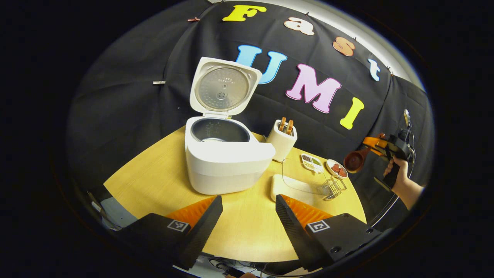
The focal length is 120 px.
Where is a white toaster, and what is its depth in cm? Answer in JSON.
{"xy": [282, 140], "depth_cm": 54.0}
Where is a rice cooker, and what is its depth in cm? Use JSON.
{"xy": [221, 162], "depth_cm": 24.2}
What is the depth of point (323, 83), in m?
0.616
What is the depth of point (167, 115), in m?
0.789
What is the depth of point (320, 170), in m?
0.628
